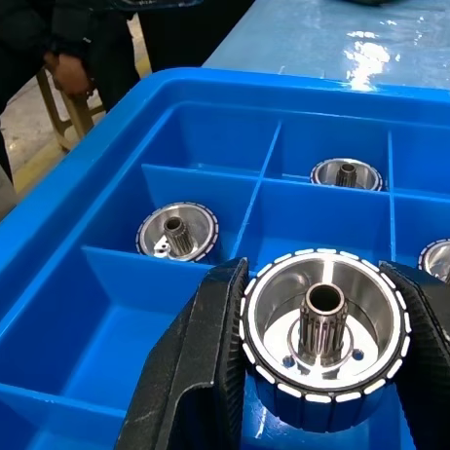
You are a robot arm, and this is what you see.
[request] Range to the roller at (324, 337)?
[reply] approximately 75 mm
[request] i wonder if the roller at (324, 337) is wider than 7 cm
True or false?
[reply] false
